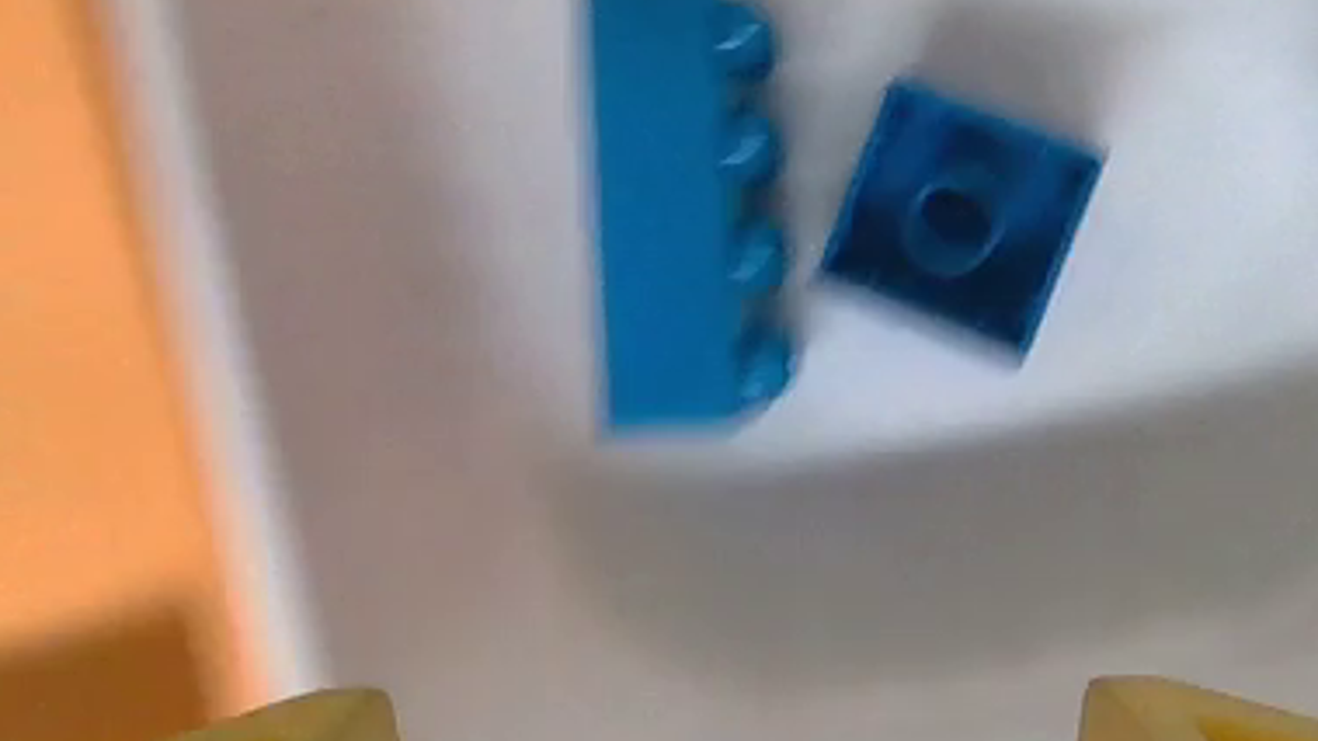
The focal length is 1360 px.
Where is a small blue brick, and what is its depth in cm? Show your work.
Location: (965, 210)
Opposite edges: (855, 171), (1065, 255)
Span in pixels = √((1065 - 855)² + (255 - 171)²) = 226 px
Real span ≈ 3.2 cm
Distance from the camera = focal length · real span / span in pixels = 1360 · 3.2 / 226 = 19.3 cm
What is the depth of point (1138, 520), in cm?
20.6
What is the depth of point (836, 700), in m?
0.21
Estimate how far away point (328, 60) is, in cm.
20.9
